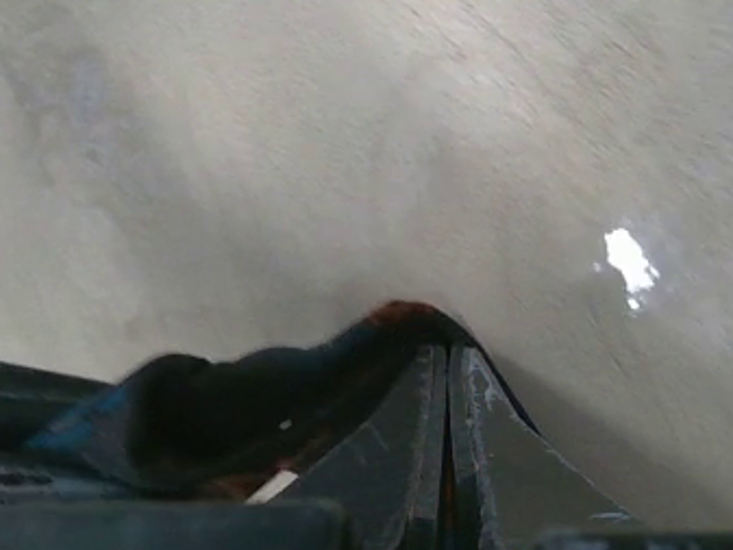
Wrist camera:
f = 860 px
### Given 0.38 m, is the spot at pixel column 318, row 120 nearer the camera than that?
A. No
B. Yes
B.

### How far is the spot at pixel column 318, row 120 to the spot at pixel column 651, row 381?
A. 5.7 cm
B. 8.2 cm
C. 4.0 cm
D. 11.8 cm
B.

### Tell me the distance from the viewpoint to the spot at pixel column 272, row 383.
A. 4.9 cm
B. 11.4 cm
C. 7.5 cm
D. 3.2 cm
B.

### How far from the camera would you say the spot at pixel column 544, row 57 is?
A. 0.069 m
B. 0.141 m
B.

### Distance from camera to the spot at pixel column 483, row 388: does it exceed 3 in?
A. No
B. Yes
B.

